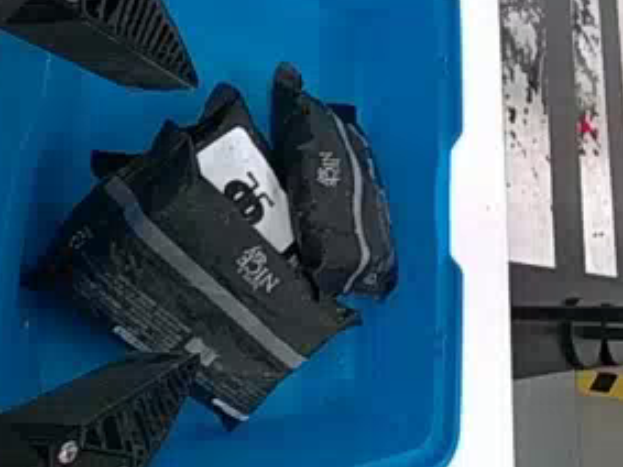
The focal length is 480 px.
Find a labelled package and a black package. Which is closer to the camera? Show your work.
Labelled package: at (159, 258), depth ≈ 20.2 cm
Black package: at (326, 164), depth ≈ 26.2 cm
Compare the depths: 20.2 < 26.2
Closer: labelled package
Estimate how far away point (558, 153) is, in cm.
231.7
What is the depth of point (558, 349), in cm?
211.5
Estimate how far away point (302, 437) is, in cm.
25.7
